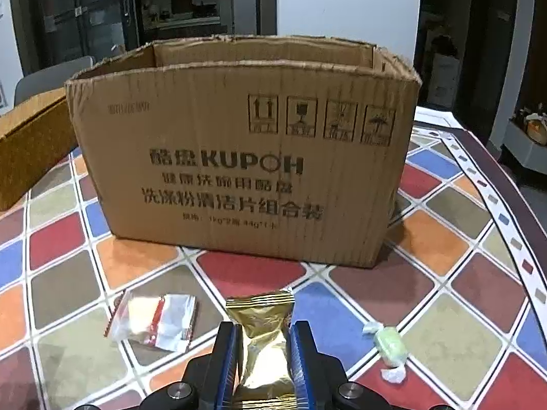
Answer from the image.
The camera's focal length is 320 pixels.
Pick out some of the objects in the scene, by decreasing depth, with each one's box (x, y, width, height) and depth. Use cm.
cardboard box: [427, 54, 33, 55], 259.1 cm
gray chair: [14, 56, 80, 50], 72.2 cm
clear plastic snack packet: [106, 291, 91, 62], 19.8 cm
green wrapped candy: [374, 327, 35, 41], 18.2 cm
cardboard box: [66, 37, 354, 230], 17.7 cm

